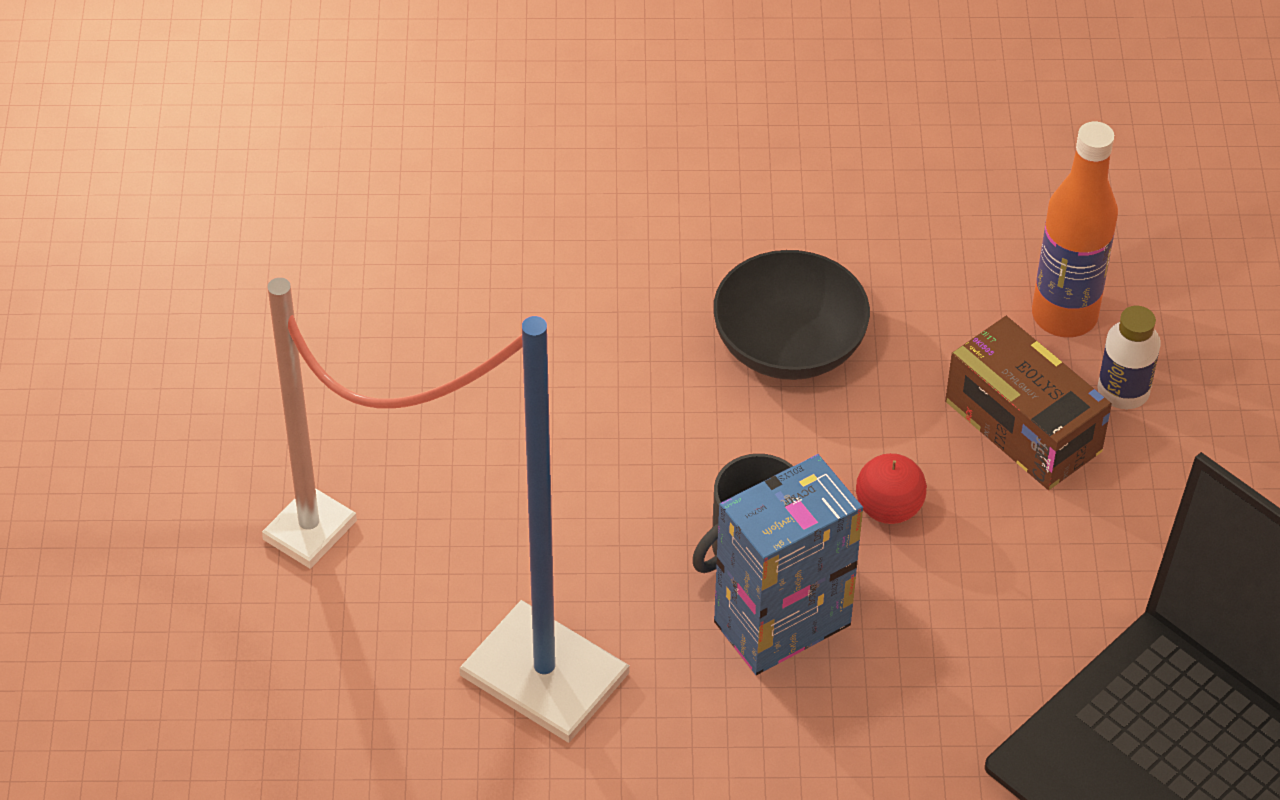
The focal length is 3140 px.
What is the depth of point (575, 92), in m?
2.982
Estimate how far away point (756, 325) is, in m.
2.798
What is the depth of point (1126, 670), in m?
2.561
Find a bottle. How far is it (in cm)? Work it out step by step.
Position in the image: (1130, 359)
Edge pixels: (1104, 352), (1156, 362)
Apparent size = √((1156 − 1104)² + (362 − 352)²) = 53 px
Physical size ≈ 4.5 cm
Distance = focal length × physical size ÷ apparent size = 3140 × 4.5 ÷ 53 = 266.6 cm
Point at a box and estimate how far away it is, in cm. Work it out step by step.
Position in the image: (1027, 402)
Edge pixels: (962, 345), (1092, 457)
Apparent size = √((1092 − 962)² + (457 − 345)²) = 172 px
Physical size ≈ 14.7 cm
Distance = focal length × physical size ÷ apparent size = 3140 × 14.7 ÷ 172 = 268.4 cm
